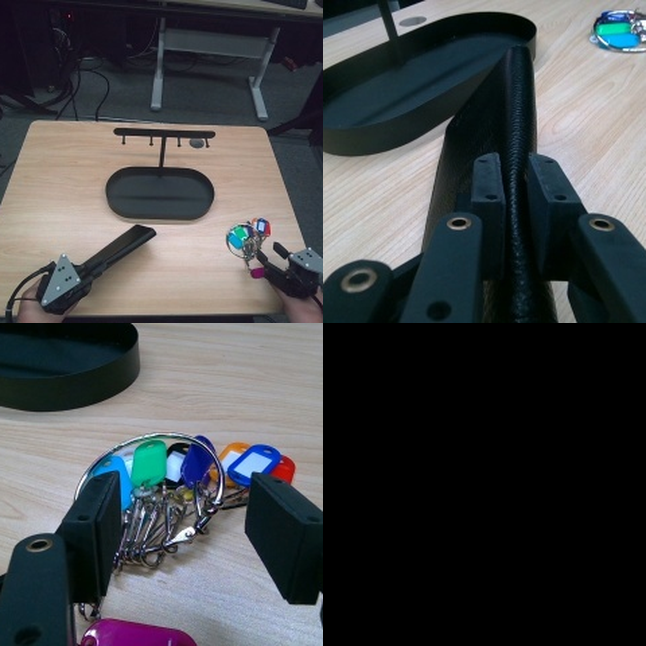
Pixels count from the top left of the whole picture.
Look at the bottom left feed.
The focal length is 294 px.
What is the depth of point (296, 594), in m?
0.076
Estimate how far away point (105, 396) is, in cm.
25.4
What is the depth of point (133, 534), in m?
0.147
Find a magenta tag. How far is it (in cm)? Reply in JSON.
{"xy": [136, 633], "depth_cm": 11.6}
